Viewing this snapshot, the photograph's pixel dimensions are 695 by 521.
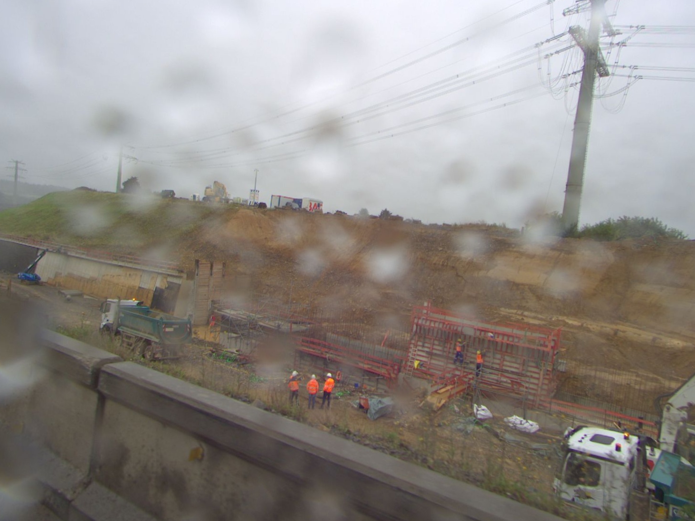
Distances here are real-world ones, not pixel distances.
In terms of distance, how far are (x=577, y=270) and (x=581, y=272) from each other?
1.64ft

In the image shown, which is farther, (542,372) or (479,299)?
(479,299)

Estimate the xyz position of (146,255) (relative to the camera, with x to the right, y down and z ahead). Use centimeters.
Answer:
(-2823, -68, 6518)

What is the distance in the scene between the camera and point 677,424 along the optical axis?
53.8 feet

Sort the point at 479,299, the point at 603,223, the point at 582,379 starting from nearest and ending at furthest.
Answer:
1. the point at 582,379
2. the point at 479,299
3. the point at 603,223

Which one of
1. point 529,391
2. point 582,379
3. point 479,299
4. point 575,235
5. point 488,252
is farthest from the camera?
point 575,235

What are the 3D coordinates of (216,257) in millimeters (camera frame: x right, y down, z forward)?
(-16992, -347, 60522)

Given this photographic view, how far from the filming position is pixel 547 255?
5660 cm

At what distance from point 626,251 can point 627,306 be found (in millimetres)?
7040

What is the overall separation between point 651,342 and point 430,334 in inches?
843

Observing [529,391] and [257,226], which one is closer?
[529,391]

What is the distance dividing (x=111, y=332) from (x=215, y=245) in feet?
89.8

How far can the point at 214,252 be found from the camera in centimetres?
6096

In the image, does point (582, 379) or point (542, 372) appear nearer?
point (542, 372)

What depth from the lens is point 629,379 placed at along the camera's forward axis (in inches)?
1400

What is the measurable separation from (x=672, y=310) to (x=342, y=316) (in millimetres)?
33051

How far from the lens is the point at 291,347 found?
43249 mm

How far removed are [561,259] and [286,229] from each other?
3865 centimetres

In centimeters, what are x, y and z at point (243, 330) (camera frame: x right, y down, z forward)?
(-1061, 690, 4752)

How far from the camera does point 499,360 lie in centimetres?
3272

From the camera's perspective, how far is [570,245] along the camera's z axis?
5734cm

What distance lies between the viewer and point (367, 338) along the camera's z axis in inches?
1769

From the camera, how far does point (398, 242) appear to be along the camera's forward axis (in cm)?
6533
